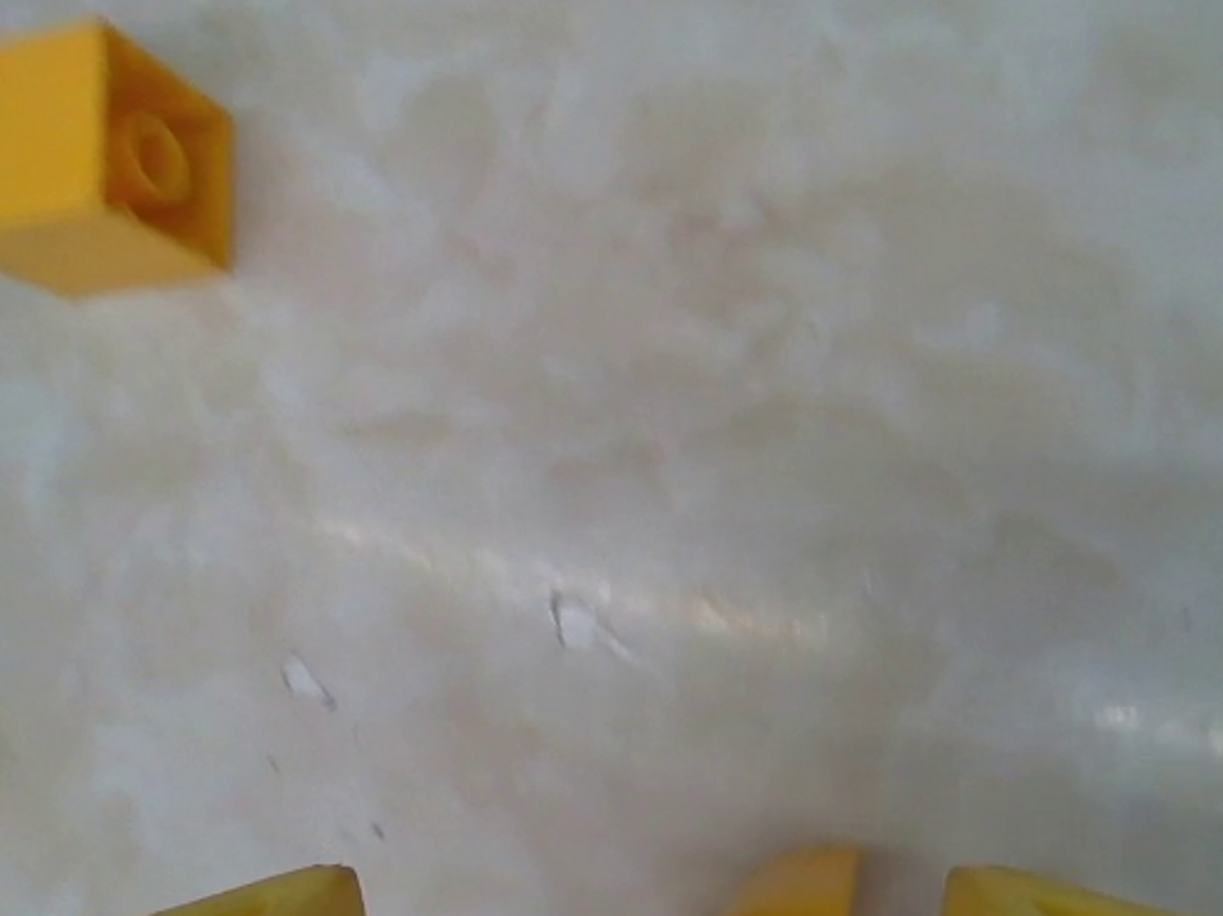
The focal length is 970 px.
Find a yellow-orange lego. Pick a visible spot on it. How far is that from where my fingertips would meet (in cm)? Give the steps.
Where the fingertips would meet: pixel (654, 915), depth ≈ 9.3 cm
Yellow-orange lego: pixel (70, 163), depth ≈ 15.1 cm
Forward = object depth - fingertip depth = 15.1 - 9.3 = 5.8 cm
Right of the fingertips ≈ -9.2 cm
Down from the fingertips ≈ -9.6 cm
Distance = √(forward² + right² + down²) = √(5.8² + (-9.2)² + (-9.6)²) = 14.5 cm
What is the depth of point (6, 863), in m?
0.182
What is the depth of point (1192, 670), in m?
0.133
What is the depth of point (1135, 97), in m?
0.141
